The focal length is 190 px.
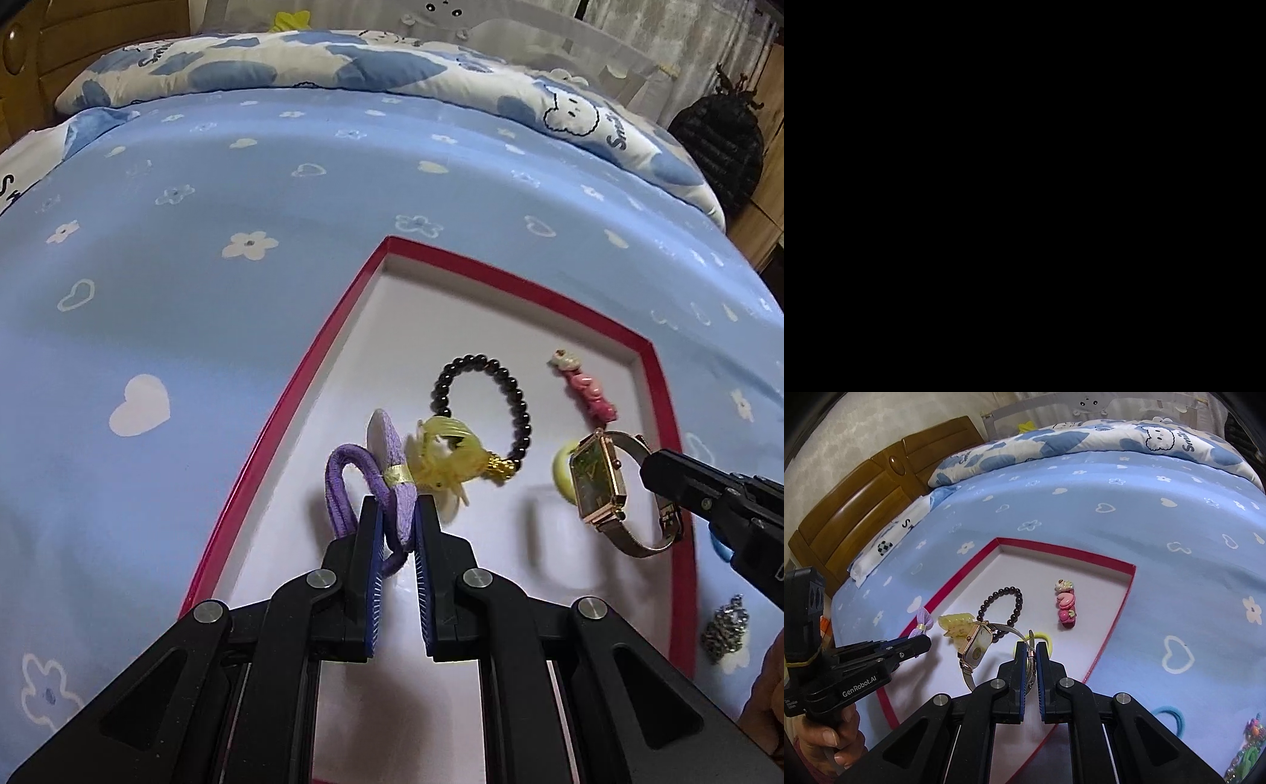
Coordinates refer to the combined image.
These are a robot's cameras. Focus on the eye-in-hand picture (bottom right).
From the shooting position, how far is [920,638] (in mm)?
162

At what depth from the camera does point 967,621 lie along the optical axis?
0.188 metres

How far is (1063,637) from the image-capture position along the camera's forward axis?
17.2 centimetres

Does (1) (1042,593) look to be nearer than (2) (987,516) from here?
Yes

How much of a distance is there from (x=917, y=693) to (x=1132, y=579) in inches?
10.81

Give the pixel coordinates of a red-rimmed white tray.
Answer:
[1118, 603]

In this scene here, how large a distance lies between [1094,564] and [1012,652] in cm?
13.2

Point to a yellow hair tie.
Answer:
(1048, 638)

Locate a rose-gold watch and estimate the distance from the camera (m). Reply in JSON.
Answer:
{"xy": [977, 647], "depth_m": 0.132}

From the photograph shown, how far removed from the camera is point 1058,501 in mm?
348

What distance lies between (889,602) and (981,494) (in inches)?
18.78

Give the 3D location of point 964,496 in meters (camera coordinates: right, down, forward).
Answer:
(-0.257, -0.413, 0.639)

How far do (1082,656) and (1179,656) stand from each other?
94mm

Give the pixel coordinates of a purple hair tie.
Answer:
[921, 623]

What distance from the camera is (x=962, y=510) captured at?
52.7 cm

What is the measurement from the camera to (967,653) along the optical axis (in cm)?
12.5

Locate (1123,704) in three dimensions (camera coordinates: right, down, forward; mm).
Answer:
(39, 44, 60)

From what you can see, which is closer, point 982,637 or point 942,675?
point 982,637

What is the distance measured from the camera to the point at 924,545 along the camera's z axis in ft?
1.532

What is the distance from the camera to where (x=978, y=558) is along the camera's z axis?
269mm

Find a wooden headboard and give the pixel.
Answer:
[859,501]

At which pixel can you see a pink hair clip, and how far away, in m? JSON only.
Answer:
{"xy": [1065, 607], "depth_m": 0.179}

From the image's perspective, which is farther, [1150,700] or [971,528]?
[971,528]
